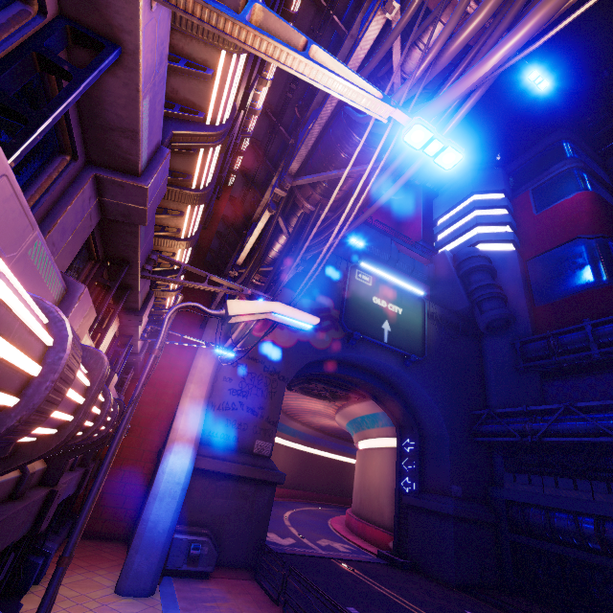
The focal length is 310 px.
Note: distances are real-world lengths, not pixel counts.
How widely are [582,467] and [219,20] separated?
25.9 meters

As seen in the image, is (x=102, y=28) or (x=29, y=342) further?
(x=102, y=28)

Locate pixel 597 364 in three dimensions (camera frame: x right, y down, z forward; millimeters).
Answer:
(21369, 4260, 22531)

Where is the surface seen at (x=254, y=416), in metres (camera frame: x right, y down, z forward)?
(-2.82, 5.93, 16.58)

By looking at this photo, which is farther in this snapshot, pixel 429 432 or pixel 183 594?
pixel 429 432

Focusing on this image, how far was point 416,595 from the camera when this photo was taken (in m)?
15.4

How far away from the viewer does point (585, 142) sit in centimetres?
4700

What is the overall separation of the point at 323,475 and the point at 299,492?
749 cm

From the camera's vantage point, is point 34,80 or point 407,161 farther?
point 407,161

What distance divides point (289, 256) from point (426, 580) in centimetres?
2119

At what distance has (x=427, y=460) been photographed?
2312 centimetres

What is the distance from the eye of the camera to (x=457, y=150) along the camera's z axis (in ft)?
11.0

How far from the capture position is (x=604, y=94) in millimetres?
48000

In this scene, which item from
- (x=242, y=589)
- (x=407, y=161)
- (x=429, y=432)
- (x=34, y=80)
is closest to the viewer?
(x=34, y=80)

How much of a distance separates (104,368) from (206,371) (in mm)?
12089

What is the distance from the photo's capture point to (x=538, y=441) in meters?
19.4

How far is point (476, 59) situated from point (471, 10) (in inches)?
47.3

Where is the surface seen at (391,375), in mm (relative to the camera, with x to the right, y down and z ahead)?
(6529, 5349, 23609)

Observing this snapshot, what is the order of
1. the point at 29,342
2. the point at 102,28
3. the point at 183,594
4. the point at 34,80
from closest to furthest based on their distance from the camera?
the point at 29,342 → the point at 102,28 → the point at 34,80 → the point at 183,594

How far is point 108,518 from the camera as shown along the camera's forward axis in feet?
46.1

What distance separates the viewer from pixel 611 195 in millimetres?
31453

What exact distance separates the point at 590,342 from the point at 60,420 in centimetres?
2909

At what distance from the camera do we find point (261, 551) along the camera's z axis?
14180 millimetres
